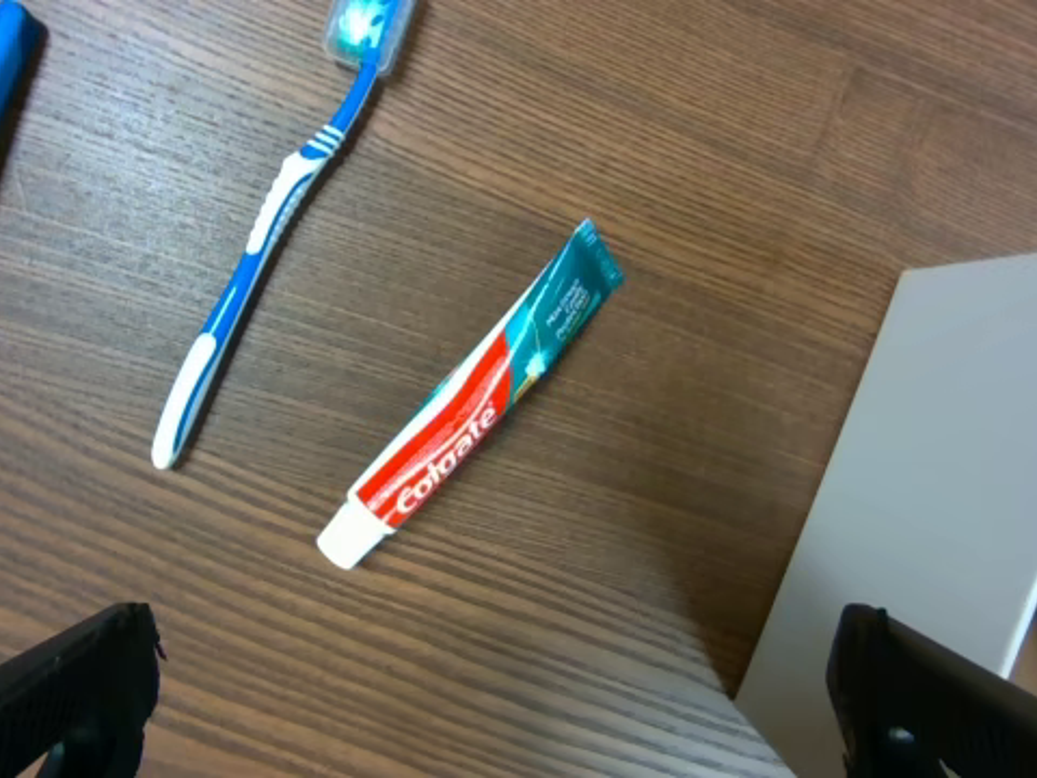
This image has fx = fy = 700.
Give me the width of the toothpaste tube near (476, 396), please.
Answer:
2.2cm
